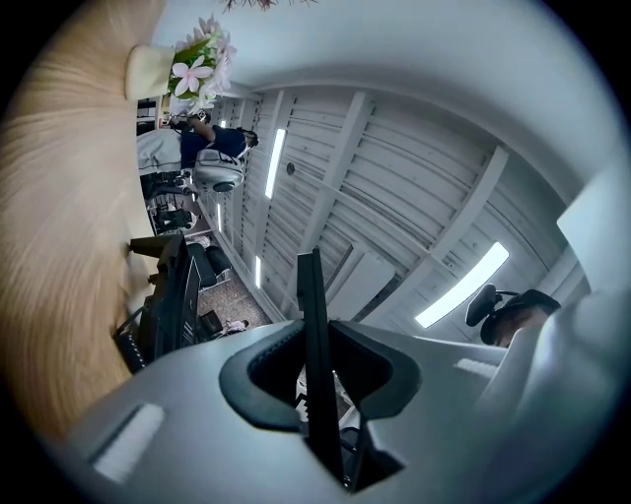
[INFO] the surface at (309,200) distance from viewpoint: 278 cm
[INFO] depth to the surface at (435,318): 132 cm
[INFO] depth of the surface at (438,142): 123 cm
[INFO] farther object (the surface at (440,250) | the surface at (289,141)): the surface at (289,141)
